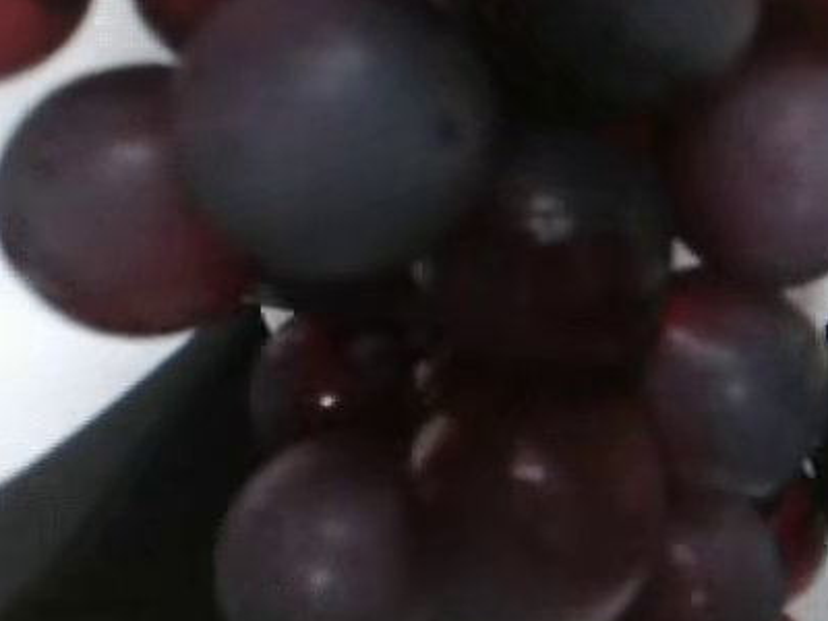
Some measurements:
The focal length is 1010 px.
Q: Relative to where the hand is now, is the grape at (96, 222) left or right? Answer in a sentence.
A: The answer is left.
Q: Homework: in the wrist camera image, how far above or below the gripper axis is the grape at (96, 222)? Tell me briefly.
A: 4.3 cm up relative to the gripper axis.
